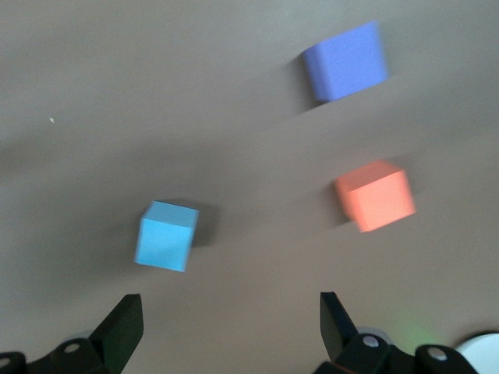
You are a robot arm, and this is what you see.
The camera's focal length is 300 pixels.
Along the horizontal axis, is the end effector right of the blue block located at (345,64)?
[A] No
[B] Yes
A
Should the gripper move to the right or to the left in order to line up with the orange block located at (373,191)?
[A] left
[B] right
B
Within the camera frame, is the orange block located at (373,191) situated up or down from the blue block located at (345,64)?
[A] up
[B] down
B
